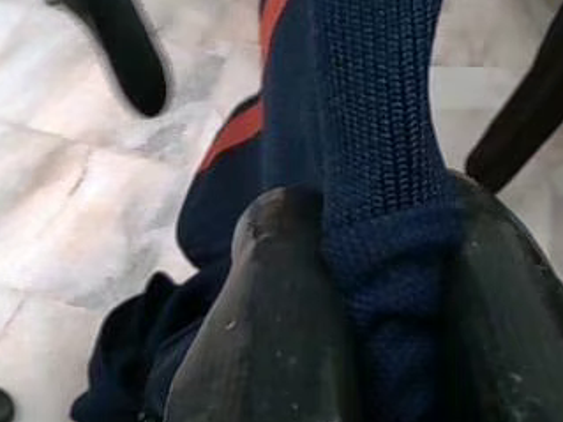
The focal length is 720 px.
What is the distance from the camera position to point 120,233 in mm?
1038

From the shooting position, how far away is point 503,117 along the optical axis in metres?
1.022

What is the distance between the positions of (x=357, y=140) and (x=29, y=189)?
1.055m

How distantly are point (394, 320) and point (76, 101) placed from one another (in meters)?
1.160

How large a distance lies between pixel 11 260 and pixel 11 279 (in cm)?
3.0

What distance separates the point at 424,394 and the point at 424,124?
0.027m

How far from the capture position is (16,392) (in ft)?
2.926

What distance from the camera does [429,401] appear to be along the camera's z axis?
0.067m

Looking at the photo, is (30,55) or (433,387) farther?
(30,55)

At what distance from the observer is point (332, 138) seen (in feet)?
0.245

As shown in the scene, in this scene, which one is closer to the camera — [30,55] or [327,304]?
[327,304]

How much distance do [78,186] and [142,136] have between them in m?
0.132

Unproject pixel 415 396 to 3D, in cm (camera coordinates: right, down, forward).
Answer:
(1.3, 1.8, 6.7)

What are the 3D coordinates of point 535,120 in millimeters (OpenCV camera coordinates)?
(347, -123, 968)

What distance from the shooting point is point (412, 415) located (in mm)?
66

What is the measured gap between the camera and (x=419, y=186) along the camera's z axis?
0.073 metres

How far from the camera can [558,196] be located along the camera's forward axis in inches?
47.58

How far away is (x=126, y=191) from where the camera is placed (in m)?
1.080

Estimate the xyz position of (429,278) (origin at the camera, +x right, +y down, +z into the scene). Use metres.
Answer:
(0.014, 0.007, 0.069)

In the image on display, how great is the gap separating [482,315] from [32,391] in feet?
3.013
